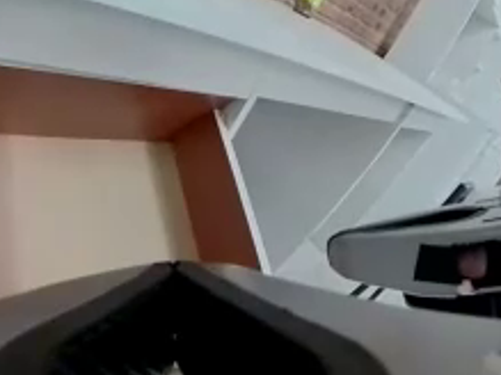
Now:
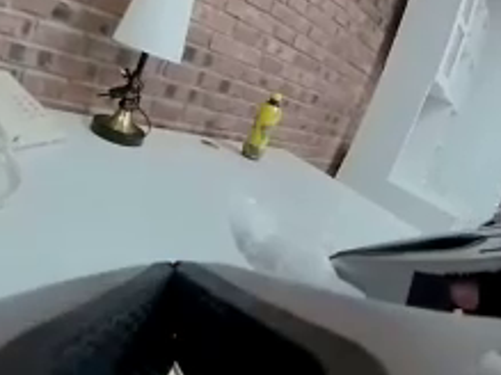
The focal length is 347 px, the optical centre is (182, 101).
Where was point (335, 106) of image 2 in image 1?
out of view
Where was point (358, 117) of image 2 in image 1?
[404, 16]
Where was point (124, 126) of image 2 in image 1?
out of view
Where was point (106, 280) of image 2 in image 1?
on the gripper
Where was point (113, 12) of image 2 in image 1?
out of view
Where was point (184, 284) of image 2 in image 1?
on the gripper
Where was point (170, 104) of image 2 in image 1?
out of view
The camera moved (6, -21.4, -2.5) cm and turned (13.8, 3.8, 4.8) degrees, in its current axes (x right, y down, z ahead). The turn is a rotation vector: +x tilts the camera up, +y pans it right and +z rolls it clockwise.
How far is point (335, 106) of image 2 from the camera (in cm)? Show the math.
Same point in image 1: out of view, so can't triangulate
Depth ≈ 162.8 cm
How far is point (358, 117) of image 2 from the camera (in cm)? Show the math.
Same point in image 1: (404, 16)
Lens distortion: too large to triangulate
Depth ≈ 183.1 cm
